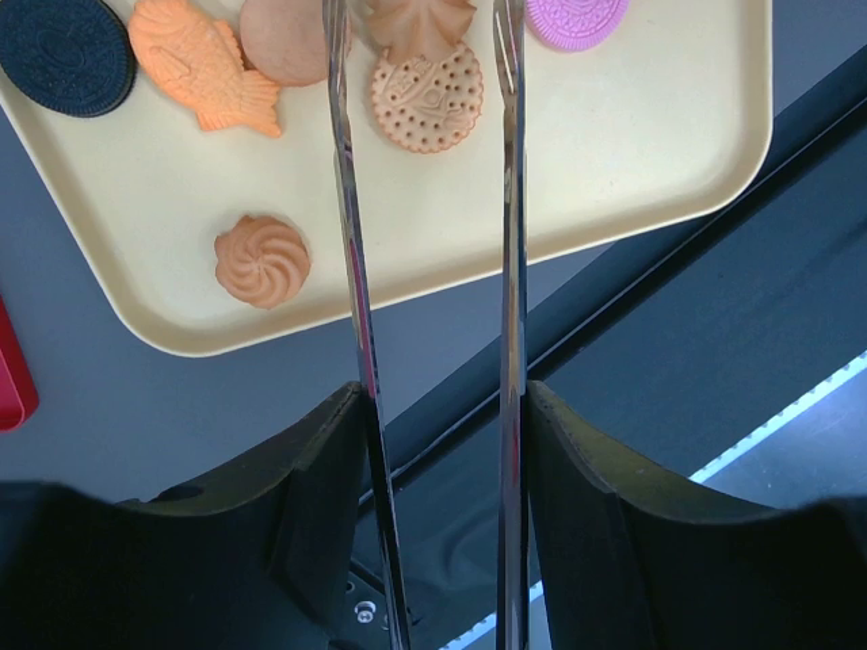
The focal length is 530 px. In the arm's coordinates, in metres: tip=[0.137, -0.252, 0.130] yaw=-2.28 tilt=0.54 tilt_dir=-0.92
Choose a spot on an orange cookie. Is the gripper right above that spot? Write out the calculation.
Orange cookie: at (426, 102)
Going straight down, the gripper lands at: (417, 287)
Gap right in the image ≈ 0.005 m
Gap up in the image ≈ 0.082 m
Image right, in the arm's axes = (cos(yaw), sin(yaw)) = (cos(-2.28), sin(-2.28)) = (-0.651, -0.759)
Image up, in the arm's axes = (-sin(yaw), cos(yaw)) = (0.759, -0.651)
Move = gap right × image right + gap up × image up = 0.005 × (-0.651, -0.759) + 0.082 × (0.759, -0.651) = (0.059, -0.057) m
Goal = tip + move = (0.137, -0.252) + (0.059, -0.057) = (0.196, -0.309) m
Length of the move = √(0.059² + (-0.057)²) = 0.082 m
Lined up (within 0.02 m)? 0.082 ≥ 0.02, so no
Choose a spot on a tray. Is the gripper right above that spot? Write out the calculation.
Tray: at (648, 125)
Going straight down, the gripper lands at: (417, 287)
Gap right in the image ≈ 0.108 m
Gap up in the image ≈ 0.073 m
Image right, in the arm's axes = (cos(yaw), sin(yaw)) = (cos(-2.28), sin(-2.28)) = (-0.651, -0.759)
Image up, in the arm's axes = (-sin(yaw), cos(yaw)) = (0.759, -0.651)
Move = gap right × image right + gap up × image up = 0.108 × (-0.651, -0.759) + 0.073 × (0.759, -0.651) = (-0.015, -0.129) m
Goal = tip + move = (0.137, -0.252) + (-0.015, -0.129) = (0.122, -0.381) m
Length of the move = √((-0.015)² + (-0.129)²) = 0.130 m
Lined up (within 0.02 m)? 0.130 ≥ 0.02, so no
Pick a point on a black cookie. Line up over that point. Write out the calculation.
Black cookie: at (68, 57)
Going straight down, the gripper lands at: (417, 287)
Gap right in the image ≈ -0.130 m
Gap up in the image ≈ 0.098 m
Image right, in the arm's axes = (cos(yaw), sin(yaw)) = (cos(-2.28), sin(-2.28)) = (-0.651, -0.759)
Image up, in the arm's axes = (-sin(yaw), cos(yaw)) = (0.759, -0.651)
Move = gap right × image right + gap up × image up = -0.130 × (-0.651, -0.759) + 0.098 × (0.759, -0.651) = (0.159, 0.035) m
Goal = tip + move = (0.137, -0.252) + (0.159, 0.035) = (0.296, -0.217) m
Length of the move = √(0.159² + 0.035²) = 0.163 m
Lined up before moving (within 0.02 m)? 0.163 ≥ 0.02, so no
